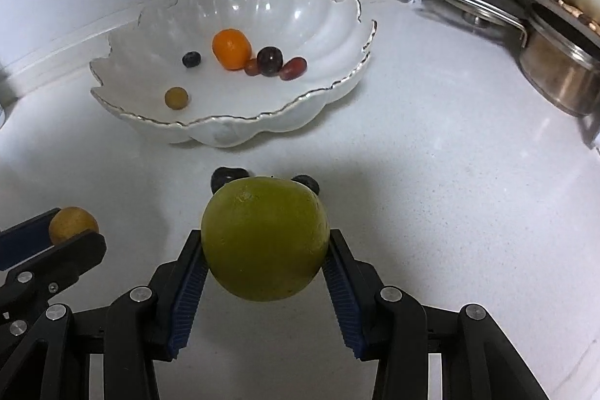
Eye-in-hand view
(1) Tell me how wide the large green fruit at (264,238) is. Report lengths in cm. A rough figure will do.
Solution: 4 cm
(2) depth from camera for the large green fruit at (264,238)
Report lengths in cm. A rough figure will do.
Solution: 9 cm
